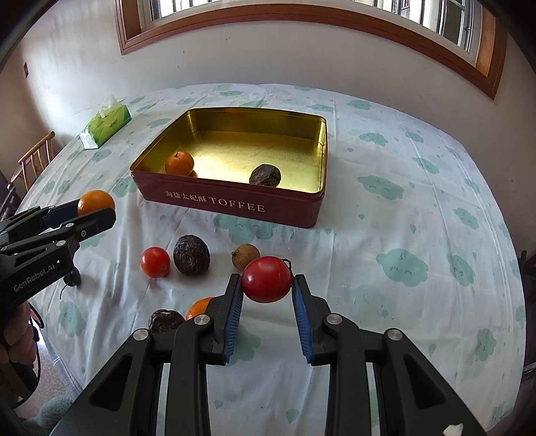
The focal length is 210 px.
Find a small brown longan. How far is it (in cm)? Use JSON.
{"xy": [242, 256], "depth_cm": 17.9}
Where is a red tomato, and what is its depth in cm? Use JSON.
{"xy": [267, 279], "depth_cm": 10.6}
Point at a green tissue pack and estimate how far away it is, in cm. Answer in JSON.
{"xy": [106, 126], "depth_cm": 35.0}
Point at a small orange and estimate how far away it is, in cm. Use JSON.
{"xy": [179, 163], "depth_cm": 24.5}
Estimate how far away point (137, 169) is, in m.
0.23
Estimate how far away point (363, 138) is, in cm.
33.2
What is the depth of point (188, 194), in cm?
21.8
